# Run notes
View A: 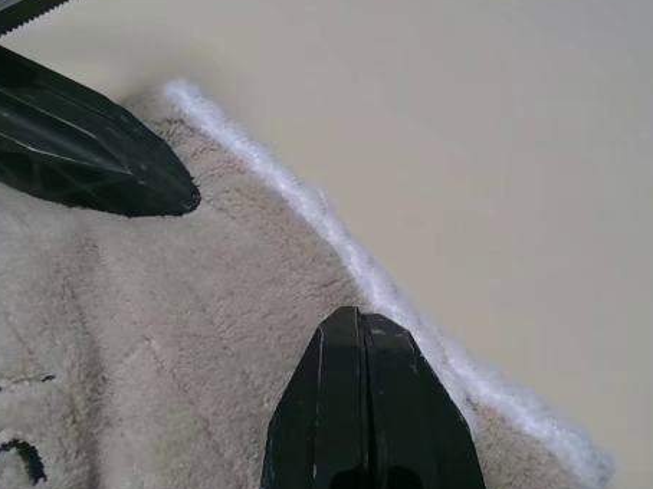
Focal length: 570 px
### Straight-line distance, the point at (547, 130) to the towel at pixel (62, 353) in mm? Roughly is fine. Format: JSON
{"value_mm": 170}

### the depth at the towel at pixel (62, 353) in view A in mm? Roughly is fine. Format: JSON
{"value_mm": 107}

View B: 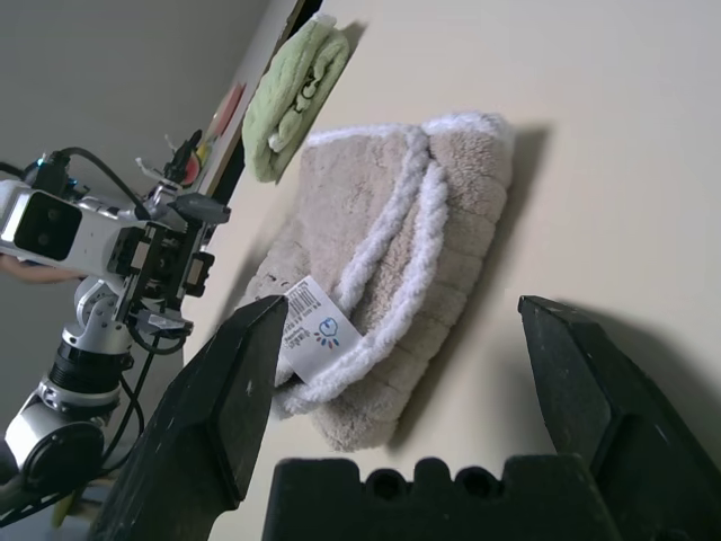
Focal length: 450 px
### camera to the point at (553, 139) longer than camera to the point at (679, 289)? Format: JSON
{"value": true}

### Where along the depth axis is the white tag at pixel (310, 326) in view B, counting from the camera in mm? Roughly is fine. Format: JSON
{"value_mm": 144}

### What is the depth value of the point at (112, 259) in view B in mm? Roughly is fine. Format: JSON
{"value_mm": 321}

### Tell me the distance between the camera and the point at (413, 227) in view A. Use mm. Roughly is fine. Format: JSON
{"value_mm": 161}

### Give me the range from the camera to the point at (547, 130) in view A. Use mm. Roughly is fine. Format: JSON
{"value_mm": 201}

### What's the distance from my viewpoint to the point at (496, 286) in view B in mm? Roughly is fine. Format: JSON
{"value_mm": 151}

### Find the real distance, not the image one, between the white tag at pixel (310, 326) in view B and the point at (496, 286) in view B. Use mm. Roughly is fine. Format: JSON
{"value_mm": 64}

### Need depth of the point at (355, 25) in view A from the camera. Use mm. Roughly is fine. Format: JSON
{"value_mm": 251}

